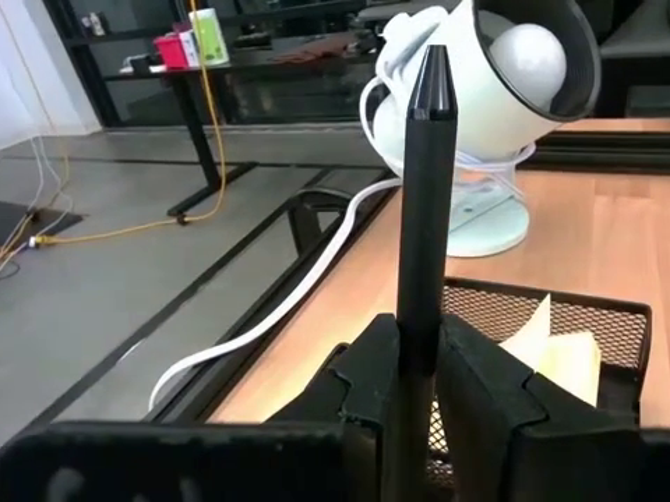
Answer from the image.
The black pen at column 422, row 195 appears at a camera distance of 9 centimeters.
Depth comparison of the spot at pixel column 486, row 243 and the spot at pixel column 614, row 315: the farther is the spot at pixel column 486, row 243.
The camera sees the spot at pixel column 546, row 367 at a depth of 20 centimeters.
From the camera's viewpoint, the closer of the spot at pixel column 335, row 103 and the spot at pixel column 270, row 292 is the spot at pixel column 270, row 292.
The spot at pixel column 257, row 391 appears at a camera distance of 28 centimeters.
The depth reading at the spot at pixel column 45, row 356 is 171 centimeters.
